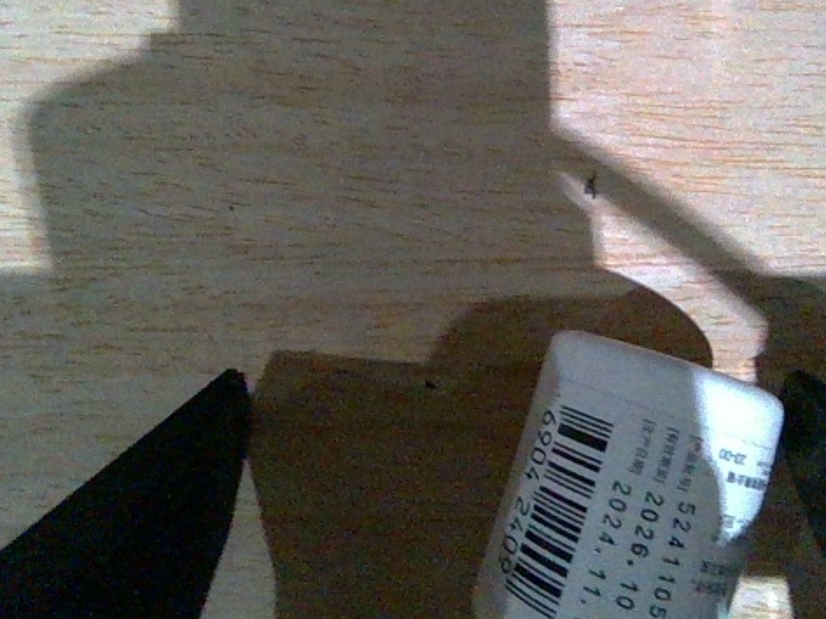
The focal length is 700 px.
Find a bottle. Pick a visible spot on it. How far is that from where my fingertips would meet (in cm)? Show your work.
Where the fingertips would meet: pixel (508, 399), depth ~ 10.0 cm
Bottle: pixel (618, 548), depth ~ 8.0 cm
Forward = object depth - fingertip depth = 8.0 - 10.0 = -2.0 cm
Right of the fingertips ~ 1.1 cm
Down from the fingertips ~ 1.3 cm
Straight-line distance = sqrt(forward**2 + right**2 + down**2) = sqrt((-2.0)**2 + 1.1**2 + 1.3**2) = 2.6 cm
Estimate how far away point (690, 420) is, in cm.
8.2
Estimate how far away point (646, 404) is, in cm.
8.3
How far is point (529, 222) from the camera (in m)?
0.107
